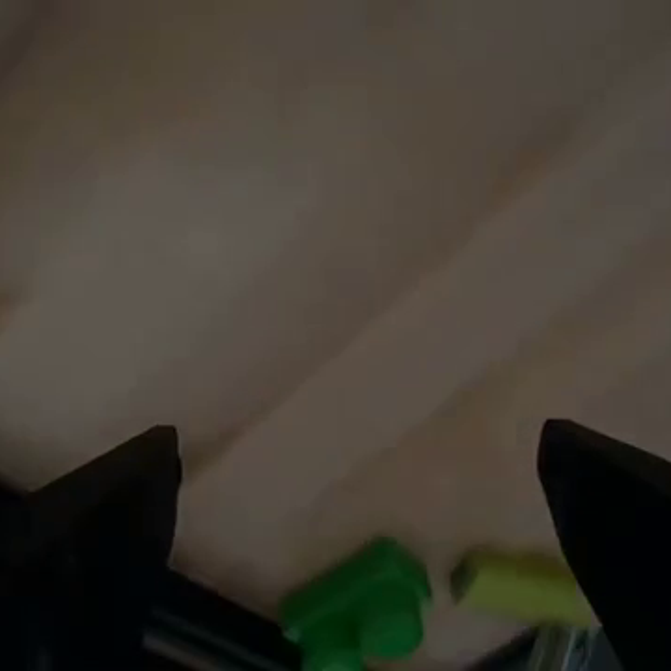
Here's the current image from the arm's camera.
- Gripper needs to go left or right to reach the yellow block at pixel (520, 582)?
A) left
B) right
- B
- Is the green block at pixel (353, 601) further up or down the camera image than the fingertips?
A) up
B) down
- B
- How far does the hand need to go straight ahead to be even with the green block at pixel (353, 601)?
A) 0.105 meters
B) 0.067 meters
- A
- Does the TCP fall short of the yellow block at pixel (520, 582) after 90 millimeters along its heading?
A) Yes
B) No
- A
